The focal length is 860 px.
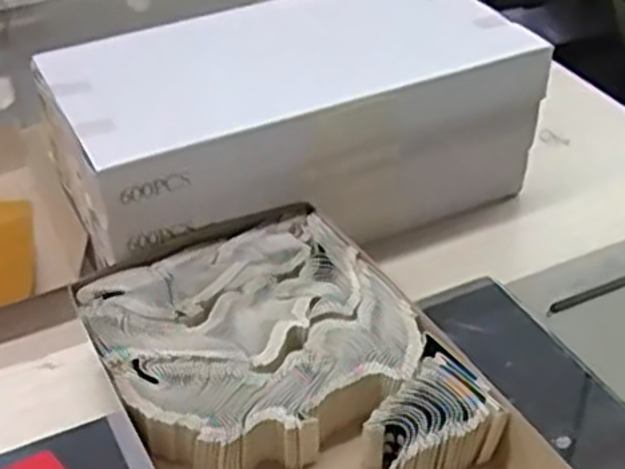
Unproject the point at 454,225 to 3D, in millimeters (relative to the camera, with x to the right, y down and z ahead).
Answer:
(103, -7, 630)

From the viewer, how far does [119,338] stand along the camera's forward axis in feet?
1.513

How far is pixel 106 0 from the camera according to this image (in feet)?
3.456

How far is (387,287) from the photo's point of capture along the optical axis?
0.492 meters

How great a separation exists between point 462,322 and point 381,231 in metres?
0.119

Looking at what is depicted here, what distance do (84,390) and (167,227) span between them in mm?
108

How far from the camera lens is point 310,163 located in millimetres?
537

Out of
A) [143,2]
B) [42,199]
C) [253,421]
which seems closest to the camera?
[253,421]

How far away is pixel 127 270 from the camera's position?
0.504 meters

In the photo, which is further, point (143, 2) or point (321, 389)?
point (143, 2)

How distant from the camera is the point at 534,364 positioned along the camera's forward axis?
1.608 ft

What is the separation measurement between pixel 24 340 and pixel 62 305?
3.3 centimetres

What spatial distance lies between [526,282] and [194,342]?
229 mm

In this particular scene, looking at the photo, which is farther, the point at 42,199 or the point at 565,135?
the point at 565,135

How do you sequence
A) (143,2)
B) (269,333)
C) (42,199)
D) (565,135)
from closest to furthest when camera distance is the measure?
(269,333) → (42,199) → (565,135) → (143,2)

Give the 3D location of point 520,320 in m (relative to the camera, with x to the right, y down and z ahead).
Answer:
(0.124, 0.051, 0.522)

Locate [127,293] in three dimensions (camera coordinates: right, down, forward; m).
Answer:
(-0.106, 0.034, 0.491)

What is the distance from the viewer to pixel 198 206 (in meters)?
0.513

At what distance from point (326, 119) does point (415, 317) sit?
13.4 centimetres

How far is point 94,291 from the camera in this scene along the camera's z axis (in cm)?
48.7

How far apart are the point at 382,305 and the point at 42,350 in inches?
8.38

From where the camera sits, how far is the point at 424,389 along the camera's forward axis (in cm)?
43.0

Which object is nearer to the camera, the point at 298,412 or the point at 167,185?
the point at 298,412
